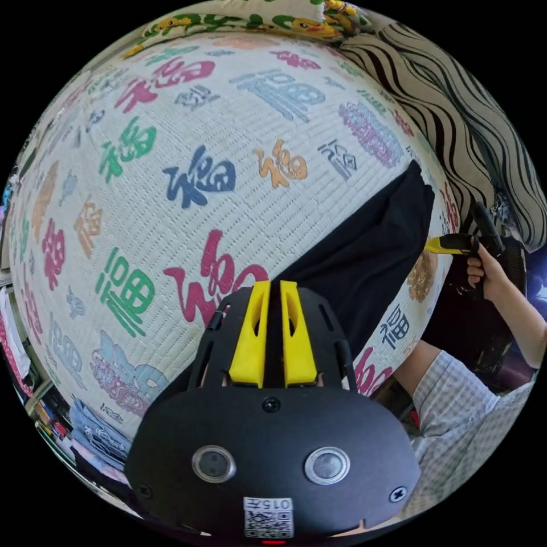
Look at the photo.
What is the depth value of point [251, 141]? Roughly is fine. 164 millimeters
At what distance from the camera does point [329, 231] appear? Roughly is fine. 206 millimeters
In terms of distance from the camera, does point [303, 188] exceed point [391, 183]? no
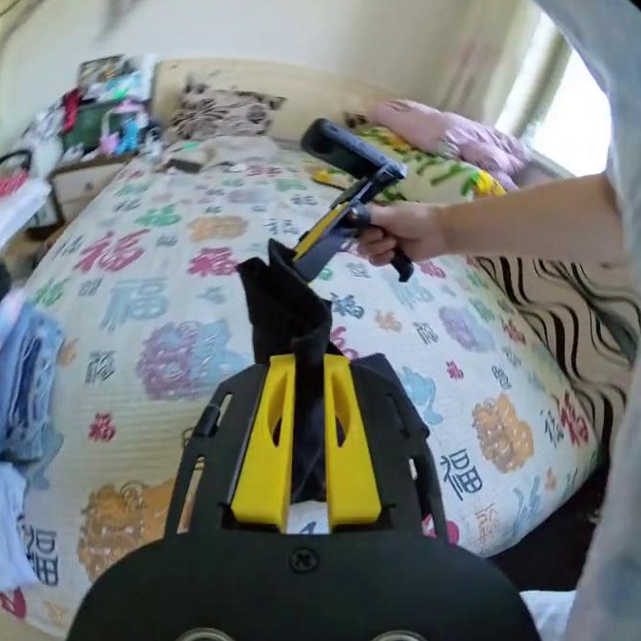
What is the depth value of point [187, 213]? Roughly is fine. 863 millimeters
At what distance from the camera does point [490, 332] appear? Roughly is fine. 778 millimeters
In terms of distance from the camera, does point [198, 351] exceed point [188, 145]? no
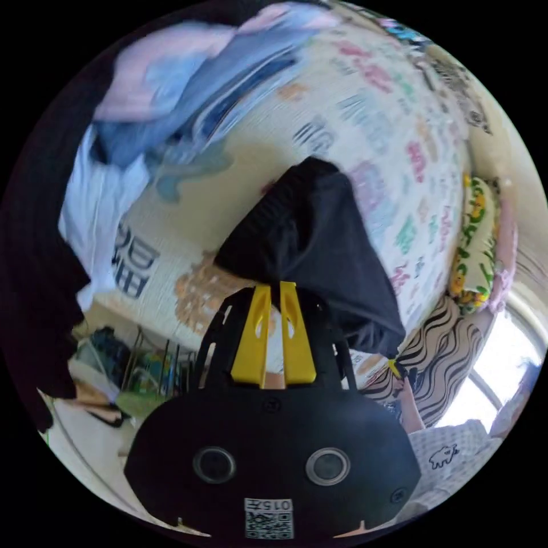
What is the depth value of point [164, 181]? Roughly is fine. 164 millimeters
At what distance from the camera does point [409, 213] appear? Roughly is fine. 331 millimeters
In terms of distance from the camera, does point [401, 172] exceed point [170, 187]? yes
